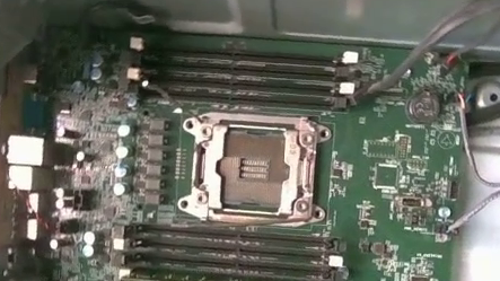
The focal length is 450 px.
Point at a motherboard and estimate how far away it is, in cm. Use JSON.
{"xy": [230, 196], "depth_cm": 31.1}
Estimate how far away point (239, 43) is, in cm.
31.0
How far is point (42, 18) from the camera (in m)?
0.276
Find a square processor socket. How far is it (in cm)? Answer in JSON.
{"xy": [255, 160], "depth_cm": 31.1}
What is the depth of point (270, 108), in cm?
31.1
